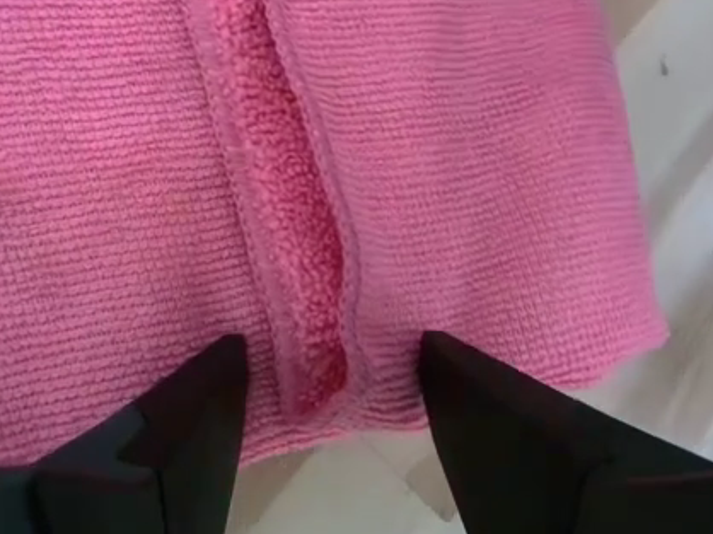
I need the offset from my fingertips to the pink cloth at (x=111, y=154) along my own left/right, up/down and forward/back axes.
Head 0.041 meters to the left, 0.039 meters up and 0.008 meters forward.
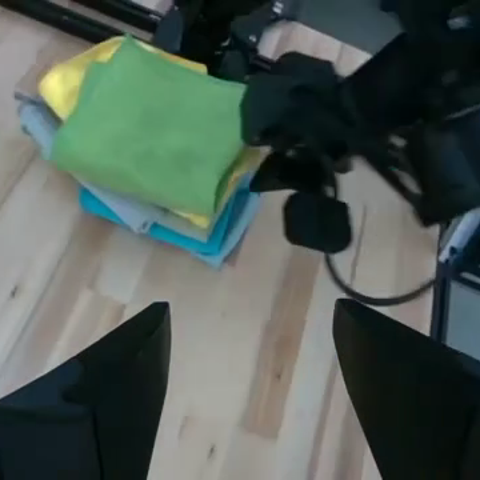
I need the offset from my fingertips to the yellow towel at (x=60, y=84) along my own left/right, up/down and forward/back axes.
Head 0.148 meters to the left, 0.059 meters up and 0.320 meters forward.
